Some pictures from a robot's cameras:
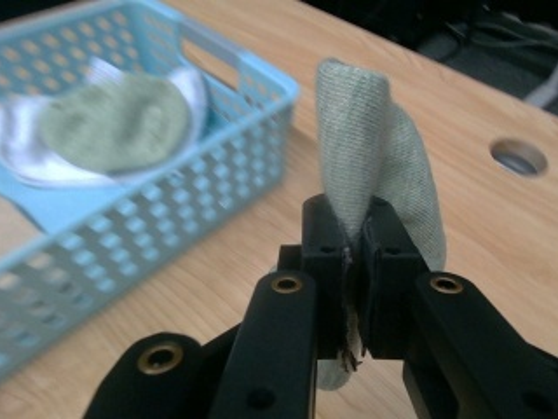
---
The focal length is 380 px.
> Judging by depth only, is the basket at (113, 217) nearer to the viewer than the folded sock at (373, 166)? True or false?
False
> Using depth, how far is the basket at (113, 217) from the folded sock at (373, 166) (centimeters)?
15.1 cm
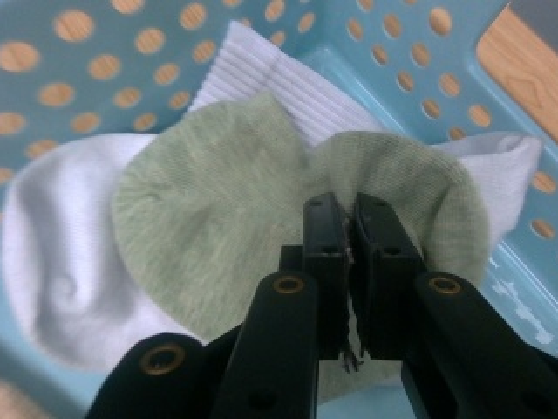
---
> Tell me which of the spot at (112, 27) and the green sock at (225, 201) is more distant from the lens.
The green sock at (225, 201)
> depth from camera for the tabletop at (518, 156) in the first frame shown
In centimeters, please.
33.0 cm
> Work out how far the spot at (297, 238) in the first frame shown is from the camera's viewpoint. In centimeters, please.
27.3 cm
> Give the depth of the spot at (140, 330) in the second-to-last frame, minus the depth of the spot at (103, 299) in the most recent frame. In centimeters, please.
10.7 cm
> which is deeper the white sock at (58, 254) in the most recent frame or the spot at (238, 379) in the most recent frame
The white sock at (58, 254) in the most recent frame
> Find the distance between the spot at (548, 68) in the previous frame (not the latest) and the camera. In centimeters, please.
150.0 cm
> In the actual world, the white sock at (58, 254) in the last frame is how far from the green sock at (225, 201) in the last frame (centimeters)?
5.2 cm
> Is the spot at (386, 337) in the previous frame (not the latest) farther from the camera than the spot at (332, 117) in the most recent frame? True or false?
False
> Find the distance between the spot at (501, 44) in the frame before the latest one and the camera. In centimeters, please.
161.8 cm
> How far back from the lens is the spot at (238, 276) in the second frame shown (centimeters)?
11.1 cm
